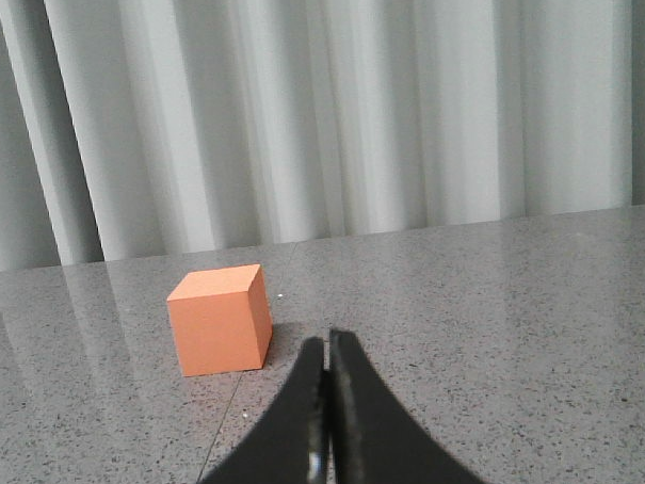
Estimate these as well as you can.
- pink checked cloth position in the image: no pink checked cloth visible
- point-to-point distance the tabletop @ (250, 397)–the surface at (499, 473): 16.5 centimetres
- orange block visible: Y
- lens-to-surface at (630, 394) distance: 30.7 centimetres
